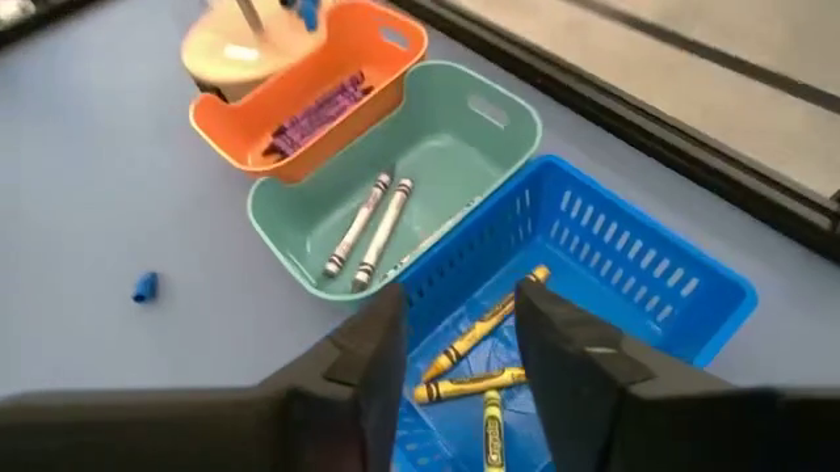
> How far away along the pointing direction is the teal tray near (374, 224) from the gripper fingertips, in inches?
6.6 in
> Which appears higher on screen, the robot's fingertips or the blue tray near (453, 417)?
the robot's fingertips
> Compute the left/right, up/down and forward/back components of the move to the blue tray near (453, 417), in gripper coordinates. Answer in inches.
0.3 in to the right / 4.2 in down / 2.8 in forward
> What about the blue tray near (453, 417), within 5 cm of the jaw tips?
no
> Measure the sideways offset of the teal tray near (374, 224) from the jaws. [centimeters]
3.9 cm to the left
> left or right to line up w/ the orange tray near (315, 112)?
left
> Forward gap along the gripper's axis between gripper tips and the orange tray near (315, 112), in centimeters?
25.4 cm
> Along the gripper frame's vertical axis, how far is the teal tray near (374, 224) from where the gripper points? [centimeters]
3.7 cm down
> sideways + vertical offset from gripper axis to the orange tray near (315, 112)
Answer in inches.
3.6 in to the left / 1.1 in up
